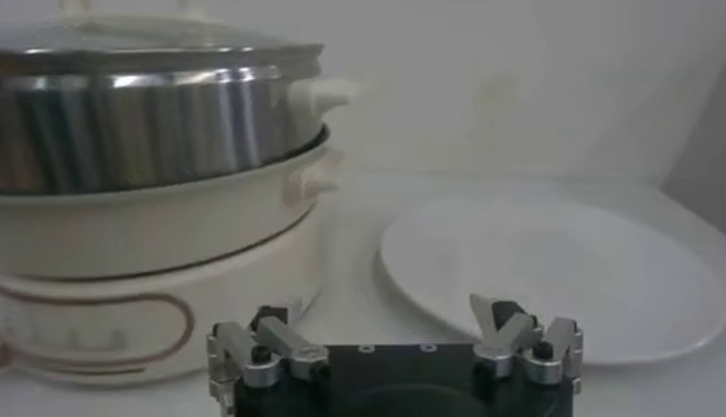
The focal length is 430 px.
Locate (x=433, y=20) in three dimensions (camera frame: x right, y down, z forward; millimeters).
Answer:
(110, -294, 661)

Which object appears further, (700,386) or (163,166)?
(700,386)

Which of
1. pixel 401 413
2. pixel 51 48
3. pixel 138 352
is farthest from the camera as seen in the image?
pixel 138 352

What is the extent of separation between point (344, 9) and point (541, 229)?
458 mm

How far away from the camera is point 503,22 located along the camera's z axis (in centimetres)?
65.0

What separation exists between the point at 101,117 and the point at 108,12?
67.6 cm

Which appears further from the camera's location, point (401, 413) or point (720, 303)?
point (720, 303)

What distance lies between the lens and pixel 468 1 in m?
0.645

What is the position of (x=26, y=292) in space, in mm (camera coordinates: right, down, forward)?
(-204, 51, 258)

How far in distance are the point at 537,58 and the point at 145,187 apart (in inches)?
24.42

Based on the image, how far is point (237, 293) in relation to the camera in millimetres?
299

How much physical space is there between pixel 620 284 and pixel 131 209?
16.80 inches

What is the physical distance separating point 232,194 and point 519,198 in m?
0.461

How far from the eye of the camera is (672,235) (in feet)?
1.749

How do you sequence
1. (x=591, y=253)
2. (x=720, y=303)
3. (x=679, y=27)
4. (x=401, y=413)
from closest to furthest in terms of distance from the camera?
(x=401, y=413) < (x=720, y=303) < (x=591, y=253) < (x=679, y=27)

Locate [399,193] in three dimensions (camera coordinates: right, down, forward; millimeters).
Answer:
(57, -23, 655)

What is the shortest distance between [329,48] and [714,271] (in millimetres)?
599

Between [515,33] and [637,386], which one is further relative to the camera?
[515,33]

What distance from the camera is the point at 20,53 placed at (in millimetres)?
210

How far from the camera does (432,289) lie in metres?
0.398

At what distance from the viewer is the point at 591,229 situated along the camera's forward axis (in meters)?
0.508

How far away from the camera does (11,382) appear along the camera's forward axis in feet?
1.009

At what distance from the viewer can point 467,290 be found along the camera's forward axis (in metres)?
0.401
